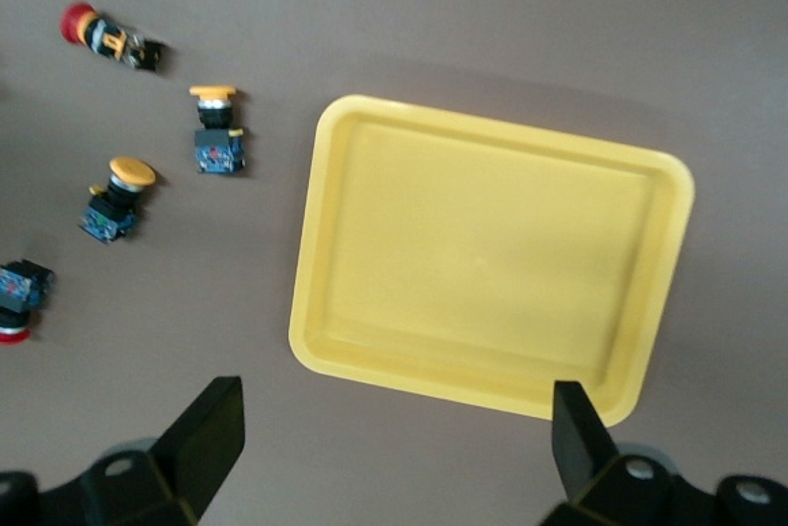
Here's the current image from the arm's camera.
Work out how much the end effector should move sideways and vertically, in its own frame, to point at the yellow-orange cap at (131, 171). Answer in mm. The gripper should go 273 mm left and 50 mm up.
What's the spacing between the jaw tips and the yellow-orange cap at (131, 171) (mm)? It measures 434 mm.
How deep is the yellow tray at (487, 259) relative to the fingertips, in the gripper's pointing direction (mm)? The yellow tray at (487, 259): 334 mm.
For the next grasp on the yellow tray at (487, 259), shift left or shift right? Looks like right.
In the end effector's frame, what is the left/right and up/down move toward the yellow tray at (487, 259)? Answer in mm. The in-plane displacement from the gripper axis to the yellow tray at (487, 259) amounts to 60 mm right and 35 mm down.
